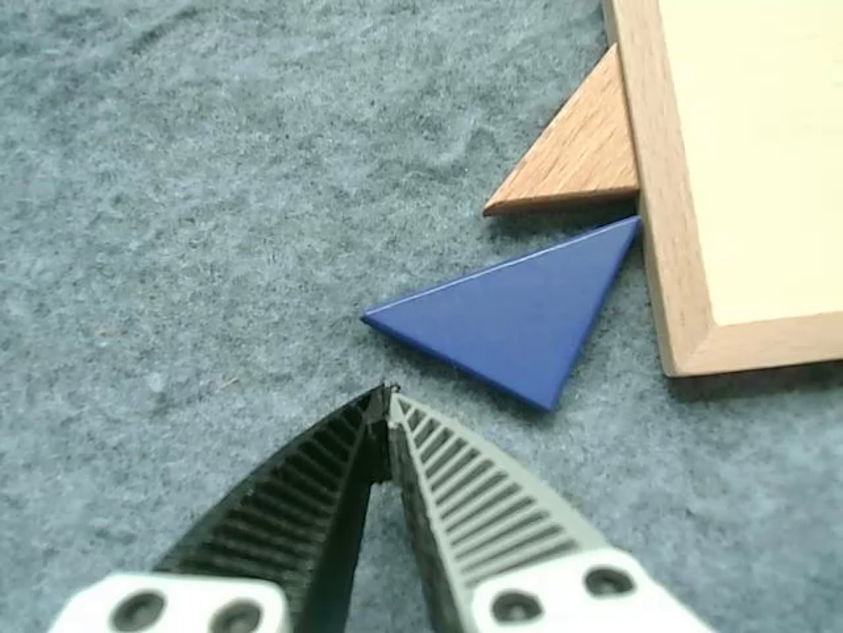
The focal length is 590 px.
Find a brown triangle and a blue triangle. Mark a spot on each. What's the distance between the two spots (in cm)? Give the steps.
Brown triangle: at (581, 161), depth ≈ 13.2 cm
Blue triangle: at (514, 322), depth ≈ 13.0 cm
Offset in the image plane ≈ 3.9 cm
Depth offset = 13.2 − 13.0 = 0.2 cm
Straight-line distance = √(offset in the image plane² + depth offset²) = √(3.9² + 0.2²) = 3.9 cm
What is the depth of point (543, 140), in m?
0.133
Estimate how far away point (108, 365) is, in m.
0.148
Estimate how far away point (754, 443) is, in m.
0.128
